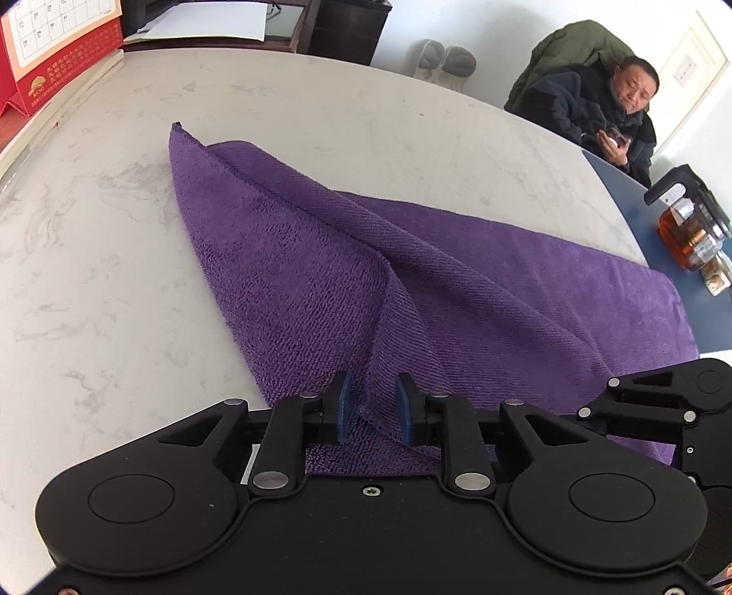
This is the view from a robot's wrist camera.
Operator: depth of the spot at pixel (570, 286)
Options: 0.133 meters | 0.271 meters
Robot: 0.271 meters
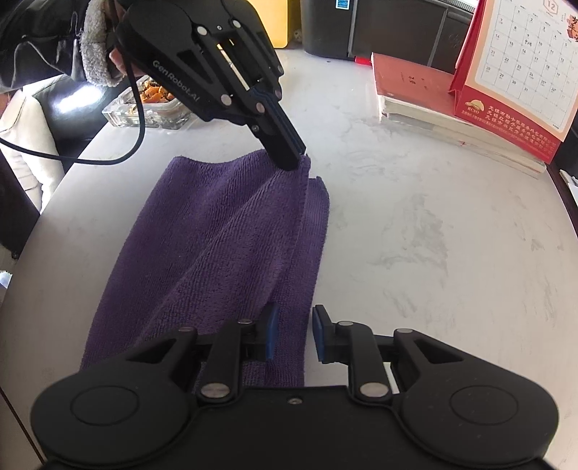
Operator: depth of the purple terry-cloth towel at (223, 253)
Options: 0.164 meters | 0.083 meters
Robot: 0.164 meters
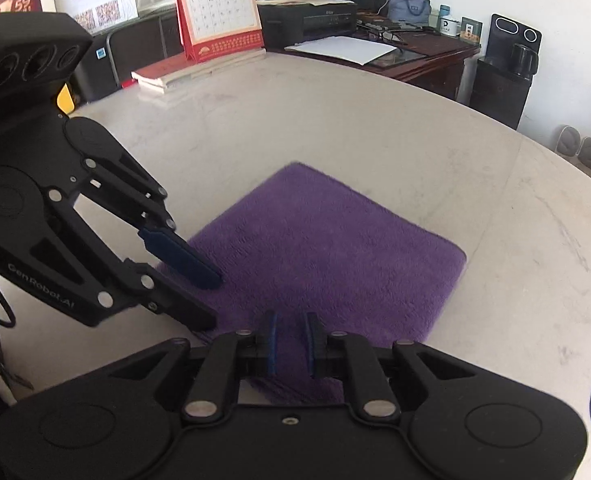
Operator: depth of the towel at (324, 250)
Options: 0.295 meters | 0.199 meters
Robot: 0.199 meters
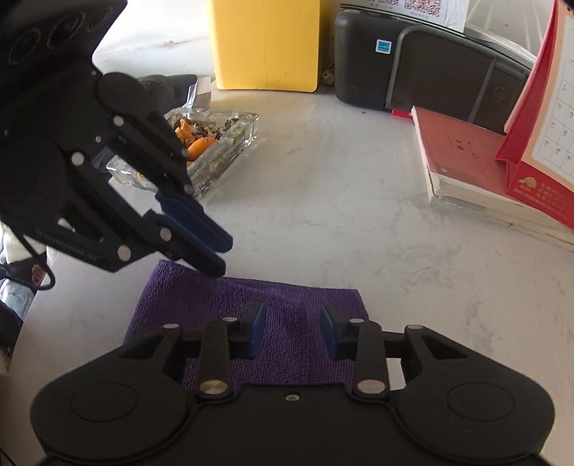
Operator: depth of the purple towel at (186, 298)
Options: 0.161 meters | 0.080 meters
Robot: 0.161 meters
